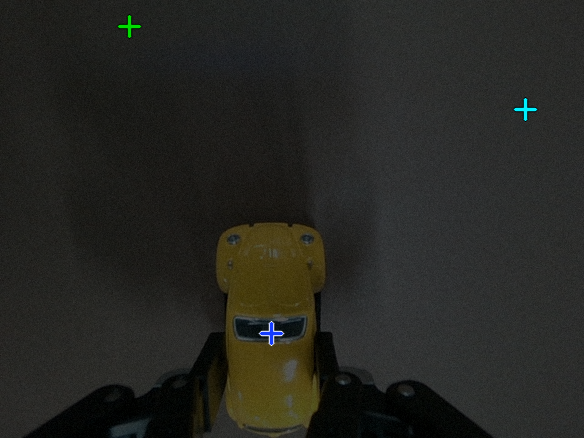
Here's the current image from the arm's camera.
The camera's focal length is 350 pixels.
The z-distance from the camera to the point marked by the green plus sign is 0.141 metres.
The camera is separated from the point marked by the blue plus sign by 0.129 metres.
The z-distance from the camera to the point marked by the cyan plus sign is 0.149 metres.
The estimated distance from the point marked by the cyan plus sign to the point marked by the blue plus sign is 0.140 metres.
